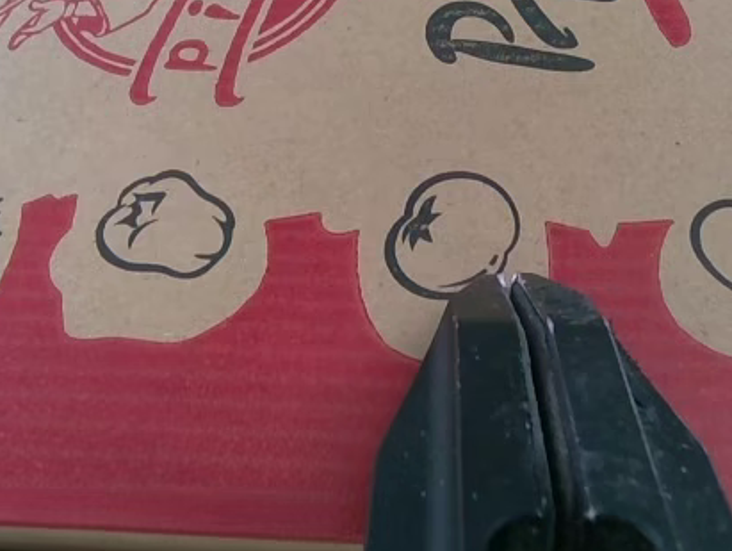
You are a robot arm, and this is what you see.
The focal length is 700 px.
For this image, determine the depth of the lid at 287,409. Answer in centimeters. Roughly 9.8 centimetres.
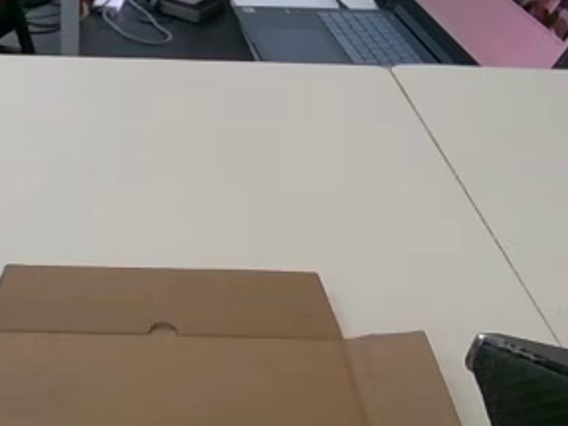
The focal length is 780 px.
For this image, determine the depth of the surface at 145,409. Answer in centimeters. Roughly 33.8 centimetres.
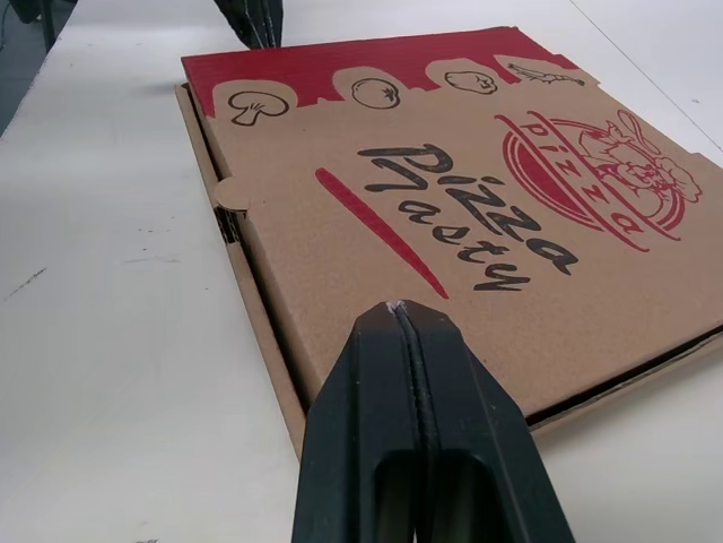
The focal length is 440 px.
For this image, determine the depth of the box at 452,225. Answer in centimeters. Roughly 13.4 centimetres.
